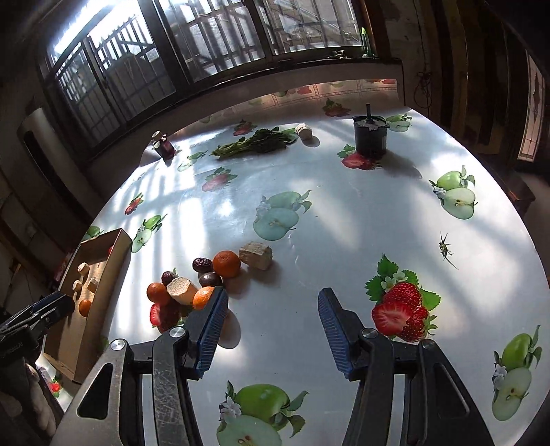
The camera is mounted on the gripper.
Now determine: point (235, 108) or the insect located at (445, 249), which is farther from the camera?
Answer: Point (235, 108)
distance point (165, 143) and the insect located at (445, 249)
Answer: 771 millimeters
Is point (399, 178) more in the foreground than point (205, 317)?
Answer: No
